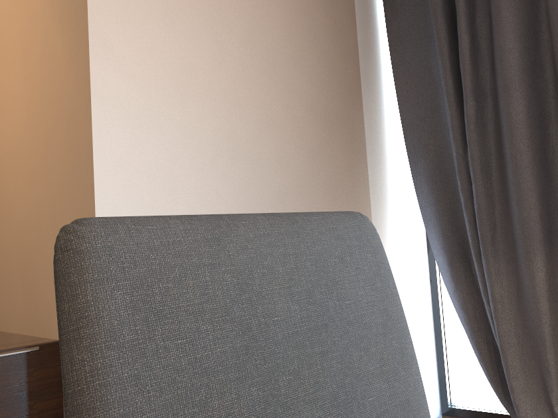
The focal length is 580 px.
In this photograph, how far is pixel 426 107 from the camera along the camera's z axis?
9.30ft

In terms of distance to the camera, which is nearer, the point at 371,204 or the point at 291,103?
the point at 291,103

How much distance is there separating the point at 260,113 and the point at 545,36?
4.20 ft

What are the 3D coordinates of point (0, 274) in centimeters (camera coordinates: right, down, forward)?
(-103, 24, 232)

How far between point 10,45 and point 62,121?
56 cm

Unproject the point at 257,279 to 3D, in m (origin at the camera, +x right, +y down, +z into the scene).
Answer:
(-0.02, 0.06, 0.54)

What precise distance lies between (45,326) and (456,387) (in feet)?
6.50

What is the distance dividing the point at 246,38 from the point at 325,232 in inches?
67.8

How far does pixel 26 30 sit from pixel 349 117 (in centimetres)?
131

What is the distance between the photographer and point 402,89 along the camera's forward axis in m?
2.87

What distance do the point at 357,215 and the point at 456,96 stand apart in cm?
215

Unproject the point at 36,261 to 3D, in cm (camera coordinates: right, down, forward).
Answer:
(-80, 17, 205)

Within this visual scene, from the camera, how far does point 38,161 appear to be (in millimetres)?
2035

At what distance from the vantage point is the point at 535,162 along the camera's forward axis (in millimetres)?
2314

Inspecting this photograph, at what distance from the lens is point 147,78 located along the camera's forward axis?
1878mm

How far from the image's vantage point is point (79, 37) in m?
1.80

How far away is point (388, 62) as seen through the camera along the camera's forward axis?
9.53 feet

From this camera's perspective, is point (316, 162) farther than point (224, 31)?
Yes

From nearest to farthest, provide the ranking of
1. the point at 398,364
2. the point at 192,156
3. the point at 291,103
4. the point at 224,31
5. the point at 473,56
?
1. the point at 398,364
2. the point at 192,156
3. the point at 224,31
4. the point at 291,103
5. the point at 473,56

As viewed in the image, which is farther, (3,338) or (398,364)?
(3,338)

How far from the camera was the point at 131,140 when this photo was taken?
1.82 metres

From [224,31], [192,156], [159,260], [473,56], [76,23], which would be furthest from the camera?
[473,56]

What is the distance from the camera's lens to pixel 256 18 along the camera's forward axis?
88.4 inches
